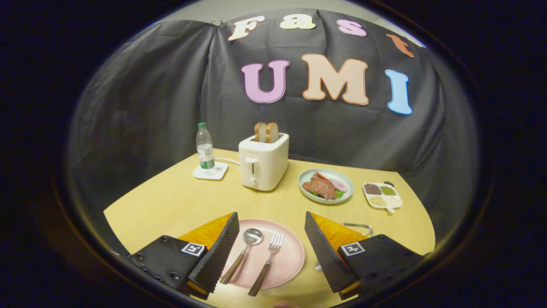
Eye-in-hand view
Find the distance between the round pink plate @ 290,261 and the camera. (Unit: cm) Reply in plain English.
Looking through the camera, the round pink plate @ 290,261 is about 20.5 cm away.
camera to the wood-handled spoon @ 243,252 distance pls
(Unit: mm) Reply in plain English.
From the lens, the wood-handled spoon @ 243,252 is about 218 mm away.
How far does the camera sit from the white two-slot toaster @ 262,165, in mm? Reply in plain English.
The camera is separated from the white two-slot toaster @ 262,165 by 419 mm.
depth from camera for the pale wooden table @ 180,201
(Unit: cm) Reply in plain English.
The pale wooden table @ 180,201 appears at a camera distance of 36.1 cm.
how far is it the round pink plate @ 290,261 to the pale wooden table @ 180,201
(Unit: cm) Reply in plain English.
The estimated distance from the pale wooden table @ 180,201 to the round pink plate @ 290,261 is 38.5 cm.
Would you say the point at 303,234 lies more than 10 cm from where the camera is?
Yep.
